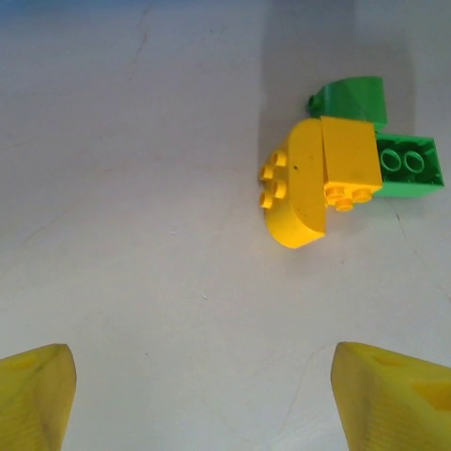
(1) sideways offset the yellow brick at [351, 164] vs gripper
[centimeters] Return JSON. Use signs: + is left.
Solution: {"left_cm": -7.8}
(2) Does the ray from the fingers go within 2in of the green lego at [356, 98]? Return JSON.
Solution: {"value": false}
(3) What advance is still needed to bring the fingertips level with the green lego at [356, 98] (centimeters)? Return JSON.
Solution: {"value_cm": 15.0}
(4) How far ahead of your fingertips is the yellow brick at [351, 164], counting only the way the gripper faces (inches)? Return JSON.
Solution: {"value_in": 4.6}
